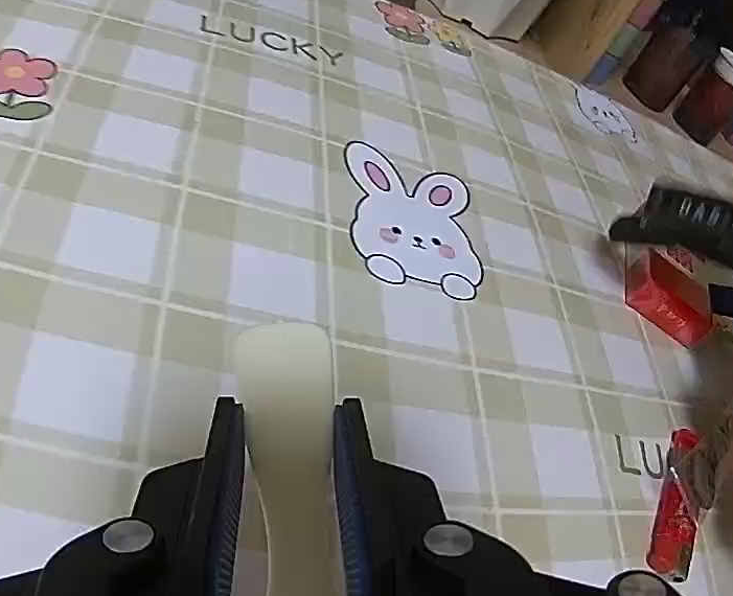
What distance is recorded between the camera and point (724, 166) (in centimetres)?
61.9

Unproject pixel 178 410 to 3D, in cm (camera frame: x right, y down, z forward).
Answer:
(-6.1, 3.7, 20.2)

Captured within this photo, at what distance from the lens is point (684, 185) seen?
52.6 cm

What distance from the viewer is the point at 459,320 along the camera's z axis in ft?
0.939

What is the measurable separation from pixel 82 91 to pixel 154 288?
117mm

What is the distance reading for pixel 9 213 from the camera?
214 millimetres

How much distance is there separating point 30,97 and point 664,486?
0.349 meters

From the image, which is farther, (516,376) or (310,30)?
(310,30)

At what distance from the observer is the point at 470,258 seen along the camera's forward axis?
1.037ft

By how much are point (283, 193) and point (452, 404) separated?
119mm

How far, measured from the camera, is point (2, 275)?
0.199 m

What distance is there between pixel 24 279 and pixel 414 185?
20.2 cm

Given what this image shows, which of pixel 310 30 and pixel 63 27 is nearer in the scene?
pixel 63 27

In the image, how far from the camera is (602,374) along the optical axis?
31.0 centimetres

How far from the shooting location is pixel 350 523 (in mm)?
96

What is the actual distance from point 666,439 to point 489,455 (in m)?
0.121

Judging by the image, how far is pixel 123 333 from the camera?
0.686 ft

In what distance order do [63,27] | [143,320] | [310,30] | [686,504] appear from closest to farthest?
[143,320] → [686,504] → [63,27] → [310,30]

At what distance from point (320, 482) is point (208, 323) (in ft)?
0.368

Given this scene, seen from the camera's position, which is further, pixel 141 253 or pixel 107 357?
pixel 141 253

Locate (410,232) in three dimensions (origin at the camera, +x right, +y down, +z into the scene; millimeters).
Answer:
(21, -31, 308)

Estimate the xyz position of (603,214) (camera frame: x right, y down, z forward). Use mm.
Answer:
(162, -53, 413)

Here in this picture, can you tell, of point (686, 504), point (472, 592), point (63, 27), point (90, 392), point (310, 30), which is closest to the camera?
point (472, 592)
